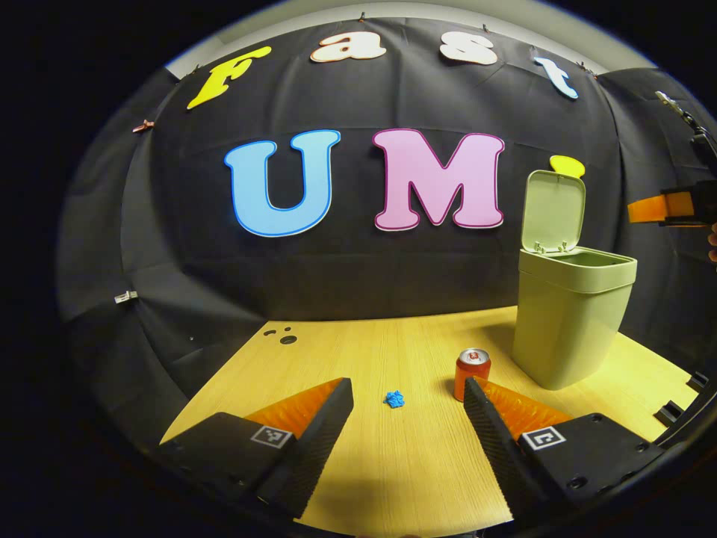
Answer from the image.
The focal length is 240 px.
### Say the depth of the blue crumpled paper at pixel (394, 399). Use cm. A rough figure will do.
38 centimeters

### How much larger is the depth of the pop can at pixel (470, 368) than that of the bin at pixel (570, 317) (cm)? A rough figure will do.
8 centimeters

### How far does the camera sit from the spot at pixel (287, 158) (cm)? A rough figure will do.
58 centimeters

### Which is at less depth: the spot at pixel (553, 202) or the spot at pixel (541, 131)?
the spot at pixel (553, 202)

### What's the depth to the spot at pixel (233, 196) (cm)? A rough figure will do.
61 centimeters

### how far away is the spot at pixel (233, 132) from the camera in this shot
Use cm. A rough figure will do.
55 centimeters

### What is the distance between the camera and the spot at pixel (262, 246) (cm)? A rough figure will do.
67 centimeters

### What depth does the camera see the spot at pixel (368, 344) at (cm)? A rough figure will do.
63 centimeters

